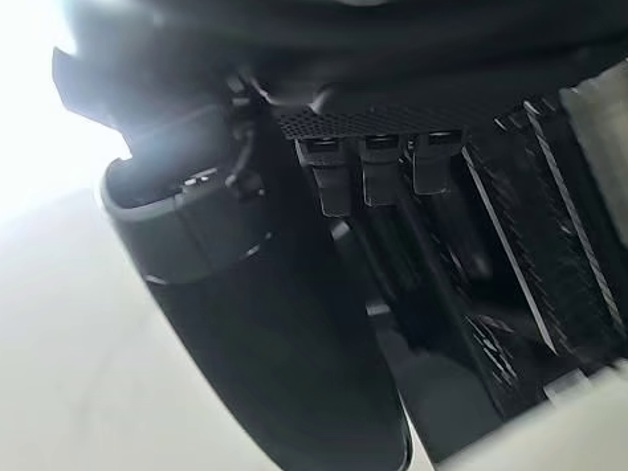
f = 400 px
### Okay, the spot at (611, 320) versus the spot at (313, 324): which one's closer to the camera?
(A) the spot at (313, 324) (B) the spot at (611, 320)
A

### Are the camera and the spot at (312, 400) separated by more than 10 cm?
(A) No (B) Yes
A

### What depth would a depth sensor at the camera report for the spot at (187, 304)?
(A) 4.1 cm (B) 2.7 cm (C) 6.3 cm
C

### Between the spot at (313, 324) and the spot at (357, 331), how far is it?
1.1 cm.

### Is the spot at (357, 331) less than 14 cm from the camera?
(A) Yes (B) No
A

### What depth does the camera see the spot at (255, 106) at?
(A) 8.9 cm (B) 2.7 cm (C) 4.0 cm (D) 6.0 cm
D

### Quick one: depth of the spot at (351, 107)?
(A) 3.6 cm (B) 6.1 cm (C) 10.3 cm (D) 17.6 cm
B

